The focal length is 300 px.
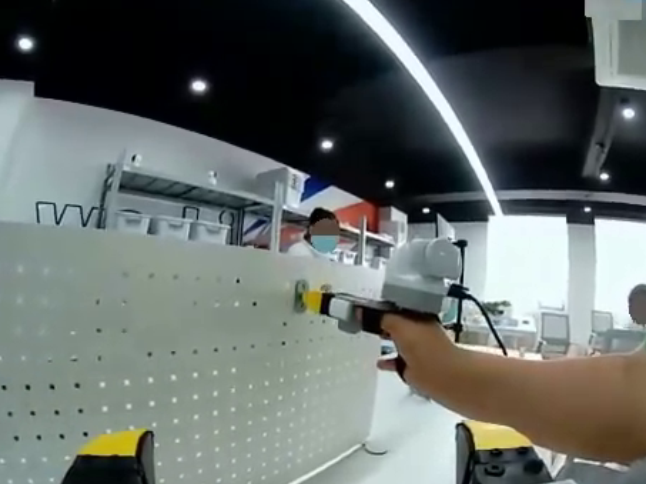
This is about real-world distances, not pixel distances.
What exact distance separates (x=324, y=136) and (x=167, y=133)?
5.998ft

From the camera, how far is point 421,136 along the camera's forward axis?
345.3 centimetres

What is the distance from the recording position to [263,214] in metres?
3.36

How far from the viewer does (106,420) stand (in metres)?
0.19

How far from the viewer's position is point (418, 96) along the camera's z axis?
2689 mm

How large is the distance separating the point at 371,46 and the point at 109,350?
2595 mm

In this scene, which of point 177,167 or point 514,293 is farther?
point 514,293

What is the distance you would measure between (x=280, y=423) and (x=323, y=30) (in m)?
2.45

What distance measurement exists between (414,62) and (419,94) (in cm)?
103.3

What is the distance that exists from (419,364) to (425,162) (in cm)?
431.8

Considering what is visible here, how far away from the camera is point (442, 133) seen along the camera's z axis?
332.2 centimetres

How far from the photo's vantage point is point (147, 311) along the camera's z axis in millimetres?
244

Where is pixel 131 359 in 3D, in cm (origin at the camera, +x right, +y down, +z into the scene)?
(-17.9, 10.4, 22.5)

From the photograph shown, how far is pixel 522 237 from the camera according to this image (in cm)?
473.0

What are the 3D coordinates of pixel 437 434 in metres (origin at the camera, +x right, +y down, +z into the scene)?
(0.284, 0.440, 0.571)

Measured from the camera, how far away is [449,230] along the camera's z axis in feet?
7.62

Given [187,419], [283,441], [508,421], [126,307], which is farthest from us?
[283,441]

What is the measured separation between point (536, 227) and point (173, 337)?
5.94m

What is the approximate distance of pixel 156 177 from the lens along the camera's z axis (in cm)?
199.3

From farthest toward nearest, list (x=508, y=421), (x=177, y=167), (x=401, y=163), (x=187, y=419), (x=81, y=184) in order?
1. (x=401, y=163)
2. (x=177, y=167)
3. (x=81, y=184)
4. (x=187, y=419)
5. (x=508, y=421)

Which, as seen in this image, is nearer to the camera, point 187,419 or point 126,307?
point 126,307

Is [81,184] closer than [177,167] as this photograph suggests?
Yes

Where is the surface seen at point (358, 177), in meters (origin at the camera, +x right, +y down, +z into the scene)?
(0.575, -1.038, 4.763)
